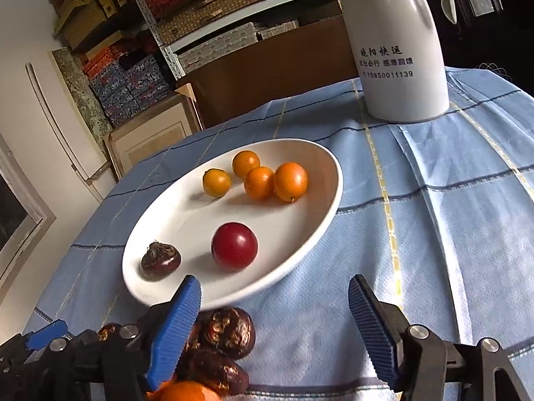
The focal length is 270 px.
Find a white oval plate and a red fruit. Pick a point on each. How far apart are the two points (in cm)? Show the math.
White oval plate: at (183, 217), depth: about 34.3 cm
Red fruit: at (234, 243), depth: about 21.5 cm
Gap across the image: about 9.1 cm
Depth gap = 34.3 - 21.5 = 12.8 cm
Distance = sqrt(gap across the image^2 + depth gap^2) = sqrt(9.1^2 + 12.8^2) = 15.7 cm
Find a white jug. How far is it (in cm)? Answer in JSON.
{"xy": [390, 24], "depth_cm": 25.4}
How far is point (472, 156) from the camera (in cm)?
23.3
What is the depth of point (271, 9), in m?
0.970
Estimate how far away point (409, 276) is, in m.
0.174
